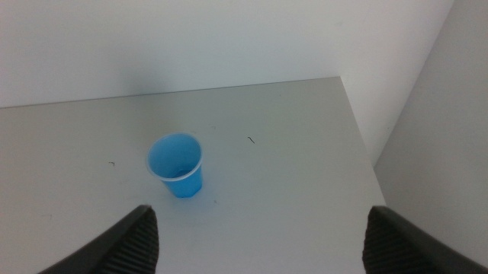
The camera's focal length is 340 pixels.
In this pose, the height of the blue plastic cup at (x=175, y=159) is 8.2 cm.
